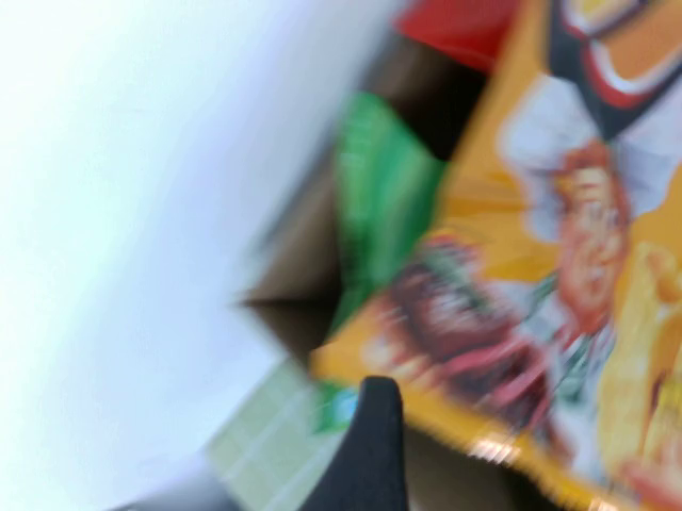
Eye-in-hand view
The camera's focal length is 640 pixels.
Between the spot at pixel (218, 462) and the spot at pixel (55, 413), what's closest to the camera? Tell me briefly.
Answer:
I'd say the spot at pixel (55, 413).
What's the depth of the spot at pixel (161, 457) in this frame? Tell me briefly.
Answer:
It's roughly 48.3 cm from the lens.
depth of the spot at pixel (71, 457)
Tell me briefly.
Answer:
The spot at pixel (71, 457) sits about 41.4 cm away.
